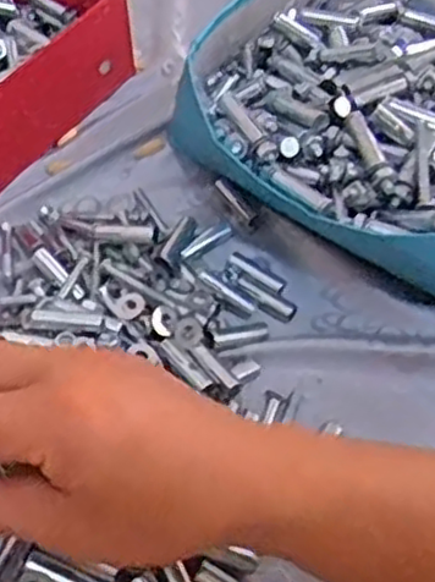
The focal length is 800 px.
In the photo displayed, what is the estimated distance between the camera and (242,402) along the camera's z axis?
0.443m

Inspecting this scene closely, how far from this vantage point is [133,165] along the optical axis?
570 millimetres

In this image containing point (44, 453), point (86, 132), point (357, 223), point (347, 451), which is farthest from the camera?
point (86, 132)

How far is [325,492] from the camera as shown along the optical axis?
1.017 ft

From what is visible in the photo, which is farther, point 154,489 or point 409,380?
point 409,380

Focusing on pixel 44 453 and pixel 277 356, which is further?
pixel 277 356

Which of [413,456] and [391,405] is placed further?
[391,405]

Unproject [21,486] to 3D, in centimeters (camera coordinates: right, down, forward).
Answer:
(-7.2, 7.1, 30.0)

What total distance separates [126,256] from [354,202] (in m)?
0.141

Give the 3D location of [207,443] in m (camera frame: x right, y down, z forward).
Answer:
(-0.004, 0.056, 0.299)

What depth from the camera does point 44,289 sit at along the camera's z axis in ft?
1.554

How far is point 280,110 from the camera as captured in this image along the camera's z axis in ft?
1.610

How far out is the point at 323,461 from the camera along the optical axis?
0.319 meters

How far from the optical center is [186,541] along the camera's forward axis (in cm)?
30.6

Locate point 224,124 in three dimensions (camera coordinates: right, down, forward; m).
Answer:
(0.004, -0.100, 0.476)

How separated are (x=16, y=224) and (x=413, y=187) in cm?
25.1

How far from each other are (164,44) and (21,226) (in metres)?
0.226

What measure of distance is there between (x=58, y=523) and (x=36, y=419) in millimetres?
45

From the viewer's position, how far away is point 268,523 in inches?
12.17

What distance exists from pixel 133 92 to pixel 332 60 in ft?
0.571

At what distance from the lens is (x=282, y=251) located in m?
0.521

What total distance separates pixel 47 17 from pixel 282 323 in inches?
12.68

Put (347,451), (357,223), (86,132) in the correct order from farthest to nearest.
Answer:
1. (86,132)
2. (357,223)
3. (347,451)
